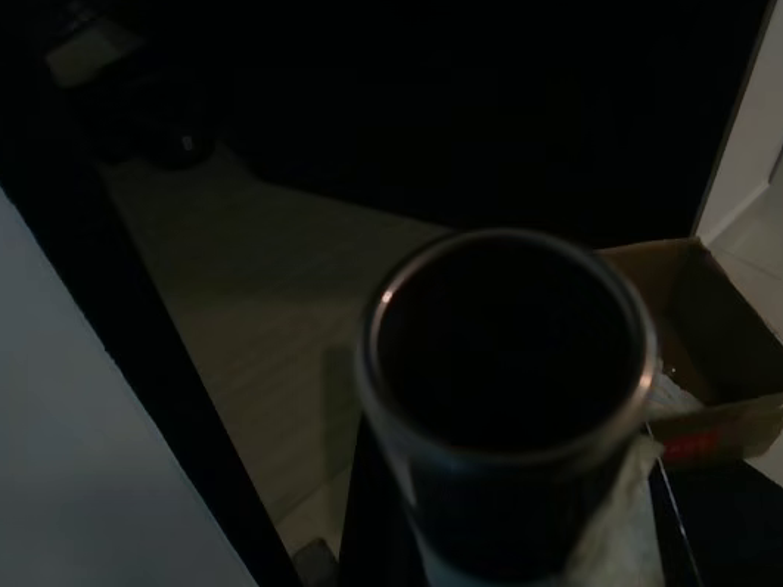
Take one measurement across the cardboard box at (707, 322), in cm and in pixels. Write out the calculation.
Actual span ≈ 30.9 cm
Opposite edges: (683, 239), (746, 456)
Span in the image = √((746 - 683)² + (456 - 239)²) = 226 px
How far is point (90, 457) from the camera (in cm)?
30.0
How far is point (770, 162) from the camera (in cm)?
105.2
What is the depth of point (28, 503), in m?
0.287
